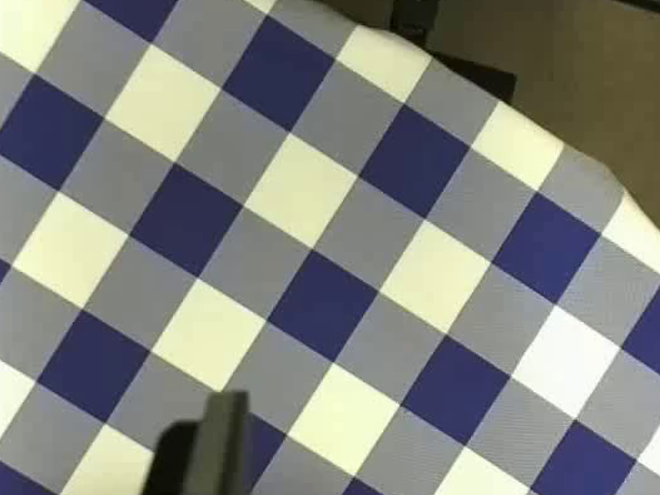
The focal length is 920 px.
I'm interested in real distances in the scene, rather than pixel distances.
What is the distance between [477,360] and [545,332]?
0.124 ft

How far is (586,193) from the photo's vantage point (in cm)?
47.5

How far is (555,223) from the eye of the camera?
0.473m

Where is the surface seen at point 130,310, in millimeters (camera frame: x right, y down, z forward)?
(-100, 32, 457)

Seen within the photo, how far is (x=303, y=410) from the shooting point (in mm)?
462

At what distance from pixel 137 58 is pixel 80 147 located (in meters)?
0.052

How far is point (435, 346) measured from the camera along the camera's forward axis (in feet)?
1.533

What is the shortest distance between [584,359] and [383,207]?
5.12 inches

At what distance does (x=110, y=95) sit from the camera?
0.460 metres

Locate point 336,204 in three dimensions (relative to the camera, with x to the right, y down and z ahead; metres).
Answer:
(0.003, -0.021, 0.466)

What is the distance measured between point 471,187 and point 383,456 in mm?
144

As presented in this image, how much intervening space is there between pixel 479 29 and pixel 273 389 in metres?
0.879

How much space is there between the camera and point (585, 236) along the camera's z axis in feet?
1.556

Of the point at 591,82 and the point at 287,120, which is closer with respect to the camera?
the point at 287,120

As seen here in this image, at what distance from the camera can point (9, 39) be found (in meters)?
0.458

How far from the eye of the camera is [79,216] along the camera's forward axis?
0.457 meters

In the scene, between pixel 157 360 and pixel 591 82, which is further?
pixel 591 82

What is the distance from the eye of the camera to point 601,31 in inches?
48.87

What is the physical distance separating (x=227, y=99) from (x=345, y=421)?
17.2 centimetres

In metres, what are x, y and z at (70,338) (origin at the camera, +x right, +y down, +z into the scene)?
(-0.130, 0.046, 0.456)

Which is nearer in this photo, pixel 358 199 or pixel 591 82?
pixel 358 199
